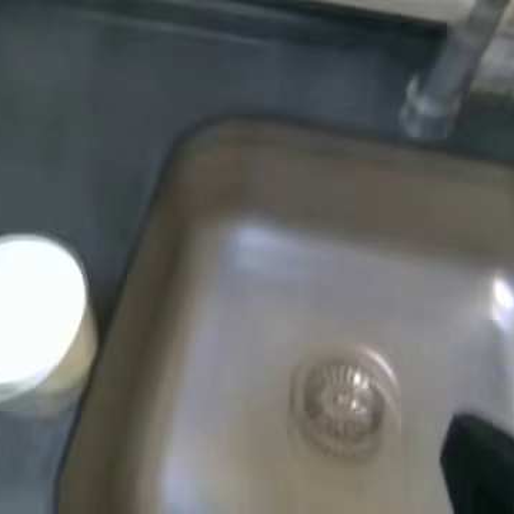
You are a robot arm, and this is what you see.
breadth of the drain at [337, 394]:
10 cm
